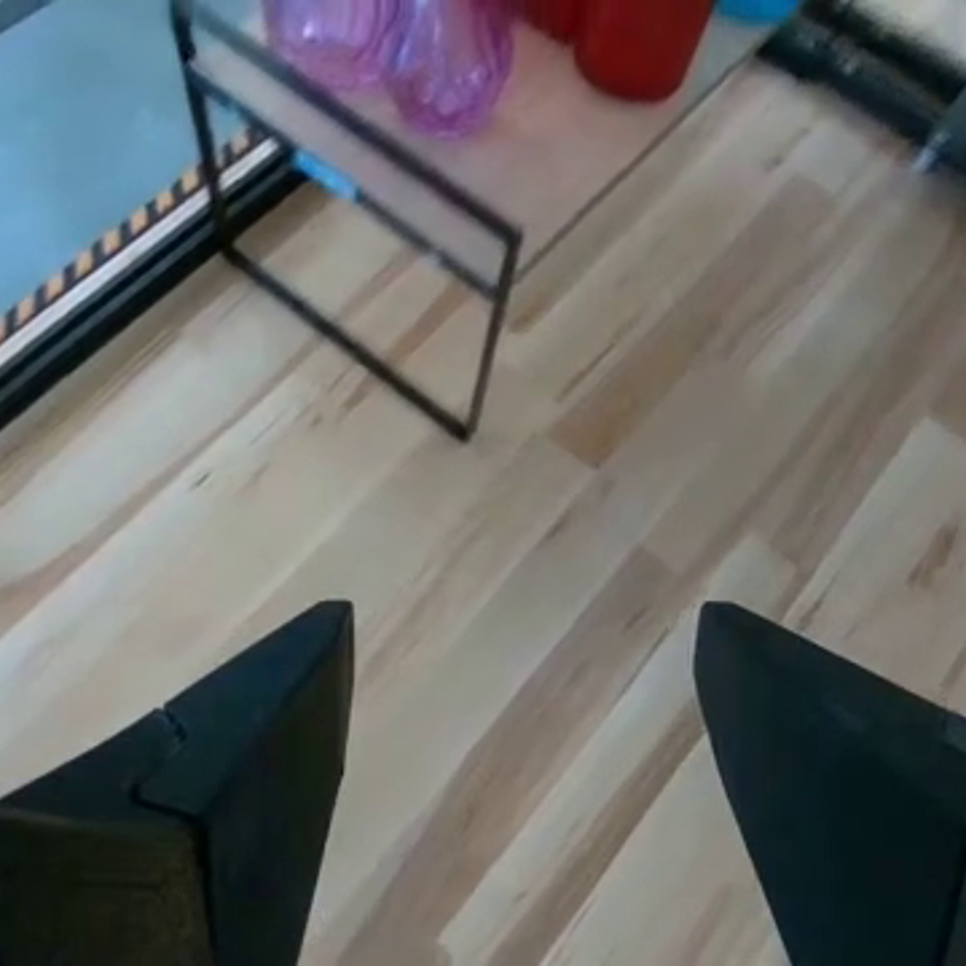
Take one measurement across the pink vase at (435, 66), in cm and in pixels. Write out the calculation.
Physical size ~ 5.3 cm
Opposite edges: (393, 64), (508, 70)
Size in the image = sqrt((508 - 393)**2 + (70 - 64)**2) = 115 px
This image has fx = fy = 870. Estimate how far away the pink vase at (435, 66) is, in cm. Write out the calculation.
Depth = focal length * physical size / size in the image = 870 * 5.3 / 115 = 40.1 cm
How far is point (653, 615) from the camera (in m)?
0.484
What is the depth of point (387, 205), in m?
0.397
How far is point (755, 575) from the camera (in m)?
0.498
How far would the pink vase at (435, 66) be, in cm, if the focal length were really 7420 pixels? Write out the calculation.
Depth = focal length * physical size / size in the image = 7420 * 5.3 / 115 = 342.0 cm
